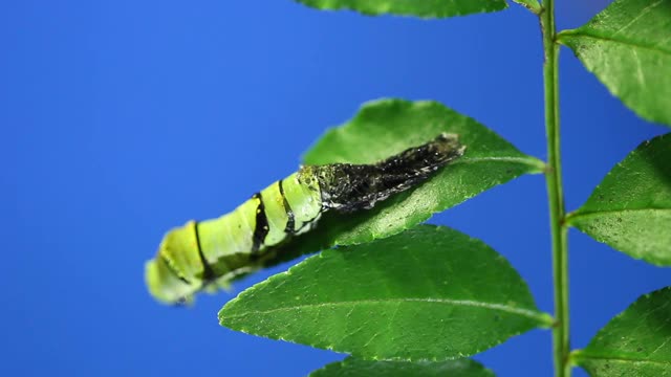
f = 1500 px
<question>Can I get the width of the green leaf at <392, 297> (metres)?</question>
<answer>0.013</answer>
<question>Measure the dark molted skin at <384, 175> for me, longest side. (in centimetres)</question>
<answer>1.7</answer>
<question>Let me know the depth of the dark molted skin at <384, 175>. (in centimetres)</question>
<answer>16.9</answer>
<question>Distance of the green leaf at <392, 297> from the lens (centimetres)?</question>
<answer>16.9</answer>
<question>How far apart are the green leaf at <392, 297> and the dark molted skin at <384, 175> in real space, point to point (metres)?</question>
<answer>0.014</answer>
